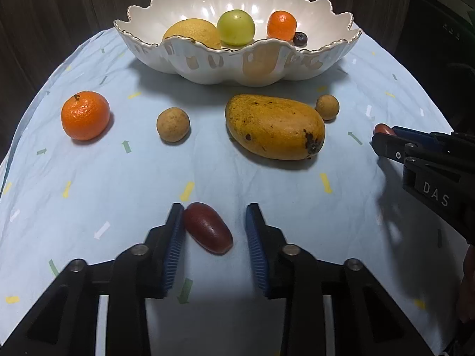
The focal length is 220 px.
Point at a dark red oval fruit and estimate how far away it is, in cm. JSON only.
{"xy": [204, 224], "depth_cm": 10.8}
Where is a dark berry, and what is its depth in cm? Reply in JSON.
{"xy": [300, 38], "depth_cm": 23.5}
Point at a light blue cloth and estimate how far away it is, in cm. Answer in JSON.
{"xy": [368, 220], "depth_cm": 11.2}
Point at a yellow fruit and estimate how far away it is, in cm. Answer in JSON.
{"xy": [196, 29], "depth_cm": 17.5}
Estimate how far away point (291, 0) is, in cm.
26.2
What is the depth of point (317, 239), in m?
0.111
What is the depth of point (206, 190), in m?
0.137
